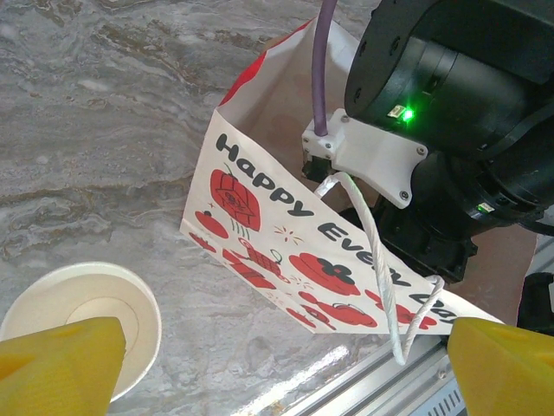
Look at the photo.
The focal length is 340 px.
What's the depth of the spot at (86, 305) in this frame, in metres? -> 0.297 metres
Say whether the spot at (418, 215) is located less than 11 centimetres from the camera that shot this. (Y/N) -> N
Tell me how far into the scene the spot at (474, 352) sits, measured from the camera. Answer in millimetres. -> 82 millimetres
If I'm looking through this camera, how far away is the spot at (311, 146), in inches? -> 8.4 inches
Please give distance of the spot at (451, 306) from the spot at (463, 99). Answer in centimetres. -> 12.7 centimetres
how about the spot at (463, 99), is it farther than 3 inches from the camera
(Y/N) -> Y
